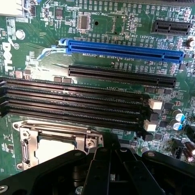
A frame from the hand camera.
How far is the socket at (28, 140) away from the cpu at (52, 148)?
2.8 cm
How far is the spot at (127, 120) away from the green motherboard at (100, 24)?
8.7 cm
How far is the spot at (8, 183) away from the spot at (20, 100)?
9.5 cm
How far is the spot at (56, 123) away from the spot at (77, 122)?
2.2 cm
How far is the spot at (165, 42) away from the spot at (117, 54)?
4.1 cm
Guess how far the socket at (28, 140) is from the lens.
16.8 cm
